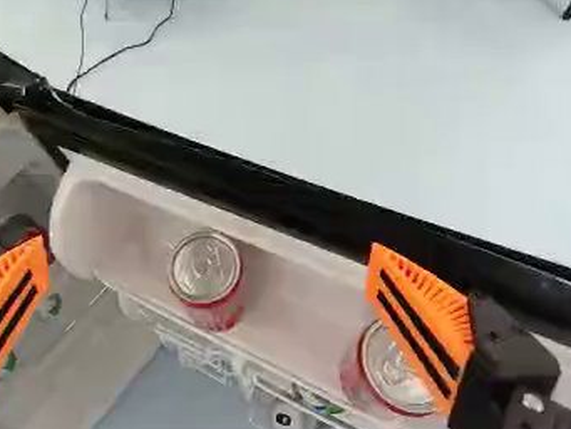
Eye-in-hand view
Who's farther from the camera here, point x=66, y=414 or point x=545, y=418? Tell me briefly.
Looks like point x=66, y=414.

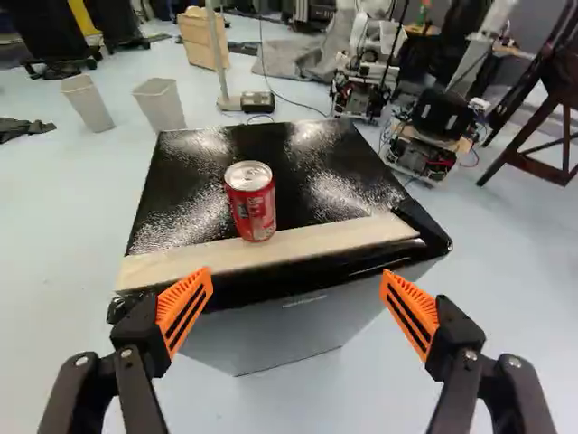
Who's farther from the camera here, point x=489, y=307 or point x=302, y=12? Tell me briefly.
Looks like point x=302, y=12.

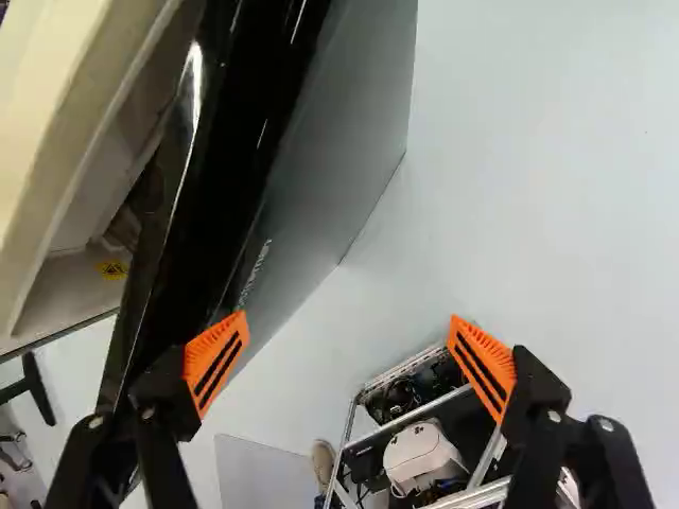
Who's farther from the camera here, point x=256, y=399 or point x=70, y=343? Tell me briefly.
Looks like point x=70, y=343.

